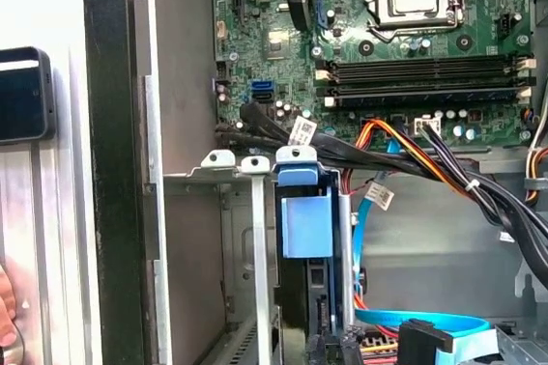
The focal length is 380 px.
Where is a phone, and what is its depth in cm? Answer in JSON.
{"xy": [26, 91], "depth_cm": 32.5}
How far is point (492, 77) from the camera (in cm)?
28.7
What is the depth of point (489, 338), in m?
0.129
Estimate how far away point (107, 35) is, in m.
0.152
